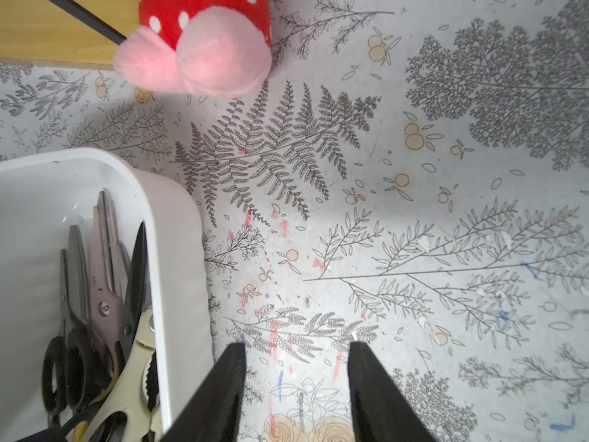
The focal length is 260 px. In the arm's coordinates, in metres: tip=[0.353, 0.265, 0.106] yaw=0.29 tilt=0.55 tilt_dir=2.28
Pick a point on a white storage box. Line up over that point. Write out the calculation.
White storage box: pixel (21, 202)
Spot straight below the gripper: (330, 289)
Offset right in the picture ≈ -0.232 m
Offset up in the picture ≈ 0.057 m
Picture right, in the arm's axes = (cos(yaw), sin(yaw)) = (cos(0.29), sin(0.29)) = (0.958, 0.286)
Picture up, in the arm's axes = (-sin(yaw), cos(yaw)) = (-0.286, 0.958)
Move = offset right × picture right + offset up × picture up = -0.232 × (0.958, 0.286) + 0.057 × (-0.286, 0.958) = (-0.239, -0.012) m
Goal = tip + move = (0.353, 0.265) + (-0.239, -0.012) = (0.114, 0.253) m
Distance to move = √((-0.239)² + (-0.012)²) = 0.239 m
Lined up before the move (within 0.02 m)? 0.239 ≥ 0.02, so no
